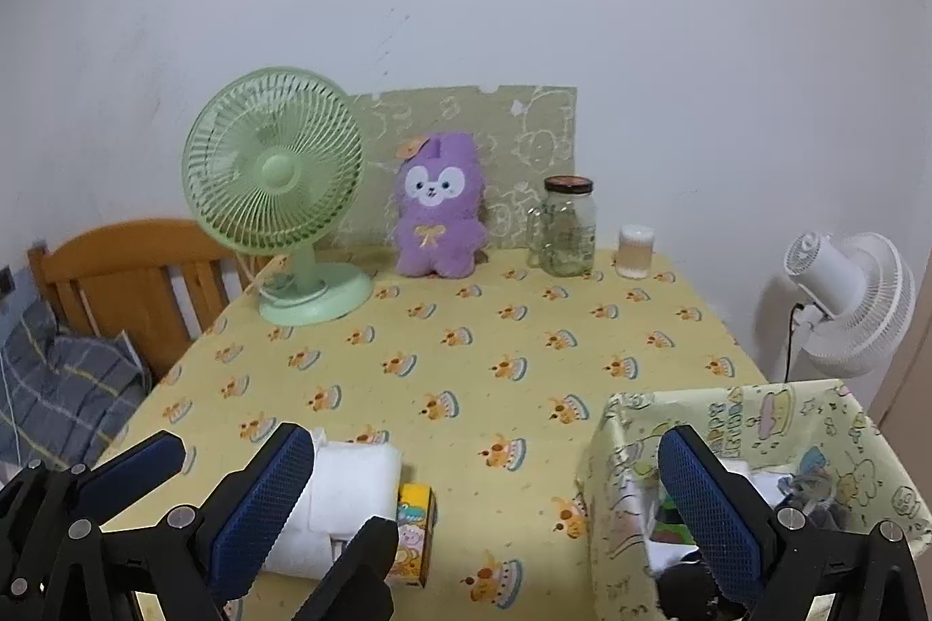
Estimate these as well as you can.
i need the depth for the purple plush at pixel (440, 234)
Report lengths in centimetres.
roughly 58.6 cm
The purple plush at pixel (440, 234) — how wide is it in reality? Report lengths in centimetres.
roughly 11.9 cm
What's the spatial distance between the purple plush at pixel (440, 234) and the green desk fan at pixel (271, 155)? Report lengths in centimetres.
roughly 27.4 cm
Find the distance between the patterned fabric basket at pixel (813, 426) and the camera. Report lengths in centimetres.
roughly 23.3 cm
